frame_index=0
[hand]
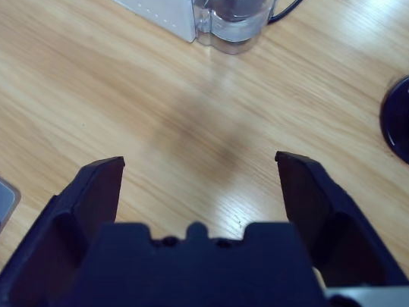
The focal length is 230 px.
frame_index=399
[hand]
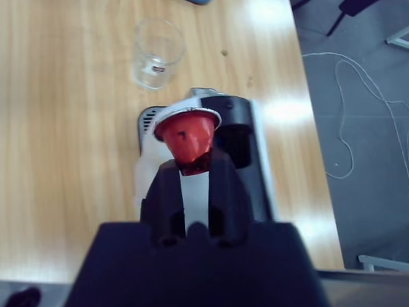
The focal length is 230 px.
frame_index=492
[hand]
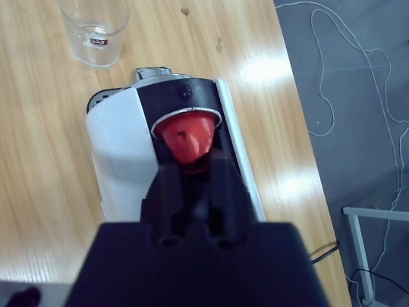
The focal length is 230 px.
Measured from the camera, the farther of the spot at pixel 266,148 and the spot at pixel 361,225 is the spot at pixel 361,225.
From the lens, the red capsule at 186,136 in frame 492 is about 110 mm away.
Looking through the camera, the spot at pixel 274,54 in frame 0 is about 281 mm away.
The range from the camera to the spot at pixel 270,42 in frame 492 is 477 mm.
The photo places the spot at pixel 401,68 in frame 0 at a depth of 274 mm.
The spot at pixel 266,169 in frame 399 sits 190 mm from the camera.
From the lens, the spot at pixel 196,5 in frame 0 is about 229 mm away.
